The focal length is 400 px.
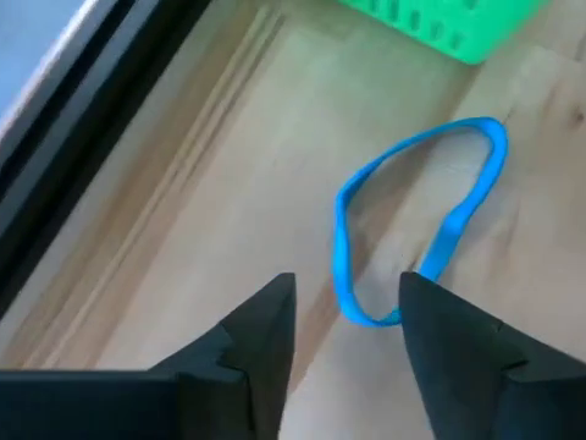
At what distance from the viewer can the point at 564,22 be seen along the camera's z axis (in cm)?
12.4

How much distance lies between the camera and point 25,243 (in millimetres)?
129

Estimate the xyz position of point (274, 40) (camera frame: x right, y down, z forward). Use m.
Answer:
(-0.006, -0.062, 0.138)

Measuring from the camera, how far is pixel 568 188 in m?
0.115

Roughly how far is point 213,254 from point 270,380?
0.063 meters

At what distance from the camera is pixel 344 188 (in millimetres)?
122

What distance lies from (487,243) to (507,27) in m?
0.059

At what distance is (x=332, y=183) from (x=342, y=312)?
0.040 meters

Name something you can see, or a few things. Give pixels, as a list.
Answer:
- blue rubber band [408,226]

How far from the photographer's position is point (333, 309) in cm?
11.9

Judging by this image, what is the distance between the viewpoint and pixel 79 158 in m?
0.130

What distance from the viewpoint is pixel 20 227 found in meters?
0.125

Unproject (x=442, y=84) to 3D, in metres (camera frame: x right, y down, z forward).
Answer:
(0.049, -0.044, 0.126)

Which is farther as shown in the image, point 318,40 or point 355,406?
point 318,40

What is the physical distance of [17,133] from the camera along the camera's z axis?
0.405ft

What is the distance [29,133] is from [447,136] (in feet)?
0.422
